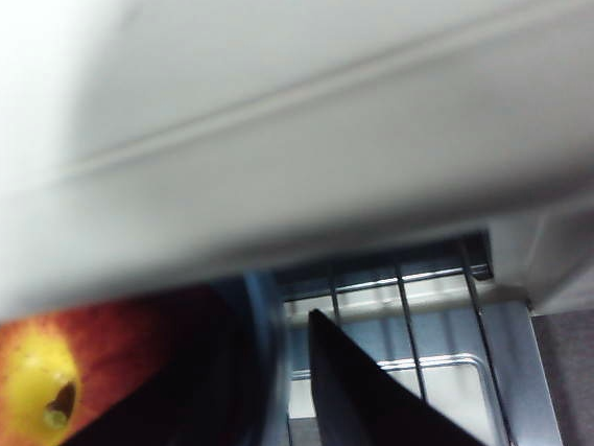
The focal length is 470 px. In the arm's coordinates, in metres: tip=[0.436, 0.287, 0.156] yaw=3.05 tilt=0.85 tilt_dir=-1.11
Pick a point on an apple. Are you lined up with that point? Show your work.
Apple: at (56, 369)
Spot straight below the gripper: (272, 326)
Offset right in the image ≈ -0.046 m
Offset up in the image ≈ -0.011 m
Image right, in the arm's axes = (cos(yaw), sin(yaw)) = (cos(3.05), sin(3.05)) = (-0.996, 0.091)
Image up, in the arm's axes = (-sin(yaw), cos(yaw)) = (-0.091, -0.996)
Move = offset right × image right + offset up × image up = -0.046 × (-0.996, 0.091) + (-0.011) × (-0.091, -0.996) = (0.047, 0.007) m
Target = tip + move = (0.436, 0.287) + (0.047, 0.007) = (0.483, 0.294) m
Length of the move = √(0.047² + 0.007²) = 0.048 m
Lined up (within 0.02 m)? 0.048 ≥ 0.02, so no
